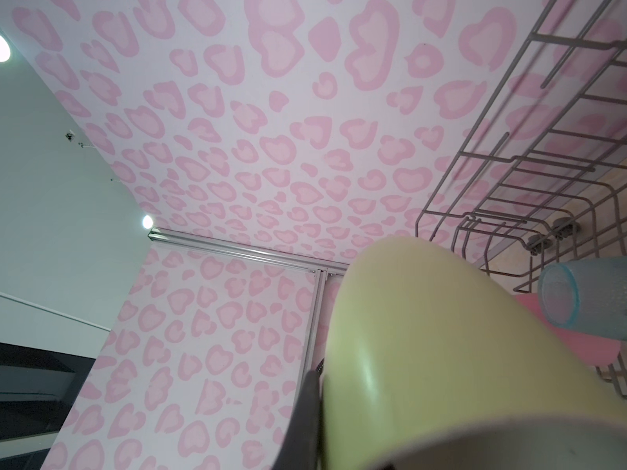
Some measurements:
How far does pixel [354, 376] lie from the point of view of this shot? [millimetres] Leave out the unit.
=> 68
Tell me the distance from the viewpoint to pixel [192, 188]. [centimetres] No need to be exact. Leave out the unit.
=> 69
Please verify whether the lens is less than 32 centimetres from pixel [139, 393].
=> Nope
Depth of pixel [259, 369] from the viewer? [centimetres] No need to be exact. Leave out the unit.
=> 72
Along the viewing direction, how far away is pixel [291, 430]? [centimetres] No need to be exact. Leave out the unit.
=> 7
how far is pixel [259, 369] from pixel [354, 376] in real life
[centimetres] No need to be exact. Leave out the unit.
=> 74
